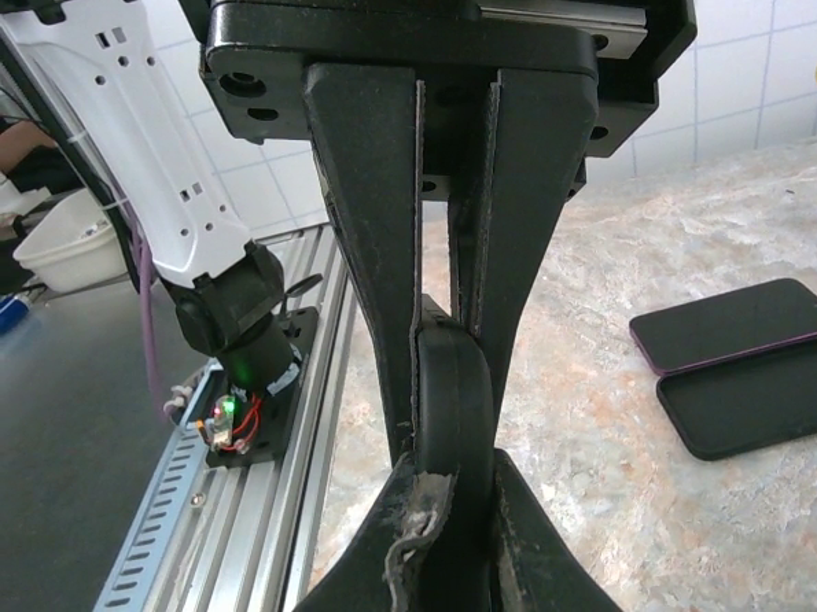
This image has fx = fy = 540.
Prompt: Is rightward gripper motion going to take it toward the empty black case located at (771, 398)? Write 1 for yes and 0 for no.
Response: 1

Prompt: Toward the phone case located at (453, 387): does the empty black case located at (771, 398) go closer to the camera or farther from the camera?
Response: closer

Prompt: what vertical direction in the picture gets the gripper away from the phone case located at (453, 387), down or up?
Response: down

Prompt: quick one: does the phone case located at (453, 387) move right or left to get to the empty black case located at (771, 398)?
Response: right

